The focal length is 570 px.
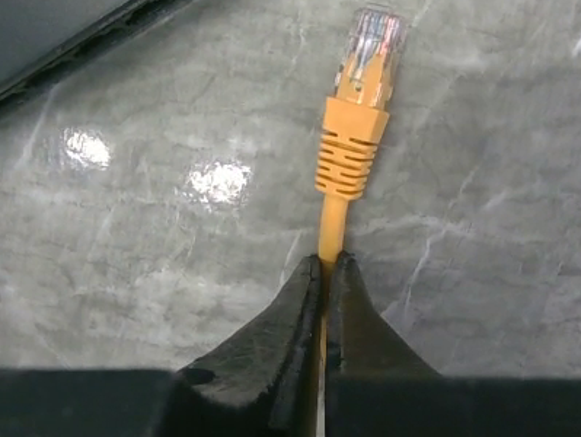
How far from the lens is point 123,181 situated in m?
0.15

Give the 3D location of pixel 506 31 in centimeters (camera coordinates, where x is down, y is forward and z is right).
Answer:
(-4.4, 12.8, 5.0)

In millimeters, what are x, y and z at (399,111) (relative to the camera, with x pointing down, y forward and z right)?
(-26, 137, 27)

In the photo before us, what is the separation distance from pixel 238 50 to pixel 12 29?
0.05m

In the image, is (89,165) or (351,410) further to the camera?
(89,165)

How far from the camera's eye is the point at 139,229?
157 millimetres

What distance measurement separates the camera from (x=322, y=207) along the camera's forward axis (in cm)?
14.7

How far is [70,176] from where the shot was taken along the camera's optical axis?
156mm

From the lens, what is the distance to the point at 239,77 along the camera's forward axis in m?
0.14

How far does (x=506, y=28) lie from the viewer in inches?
5.02

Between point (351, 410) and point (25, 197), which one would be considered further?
point (25, 197)

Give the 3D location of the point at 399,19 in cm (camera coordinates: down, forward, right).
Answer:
(-4.6, 13.0, 2.5)

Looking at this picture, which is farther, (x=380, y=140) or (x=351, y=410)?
(x=380, y=140)

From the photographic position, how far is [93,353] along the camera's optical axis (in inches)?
6.70

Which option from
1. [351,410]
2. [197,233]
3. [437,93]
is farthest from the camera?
[197,233]

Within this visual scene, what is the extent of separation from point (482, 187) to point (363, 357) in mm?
72

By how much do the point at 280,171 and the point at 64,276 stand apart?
0.07 meters

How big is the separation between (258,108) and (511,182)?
2.57 inches

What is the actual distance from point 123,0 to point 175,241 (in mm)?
63

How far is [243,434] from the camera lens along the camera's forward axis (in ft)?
0.16

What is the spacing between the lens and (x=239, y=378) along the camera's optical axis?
7.7 centimetres

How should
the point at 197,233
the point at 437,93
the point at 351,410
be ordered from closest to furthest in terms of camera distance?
the point at 351,410 < the point at 437,93 < the point at 197,233
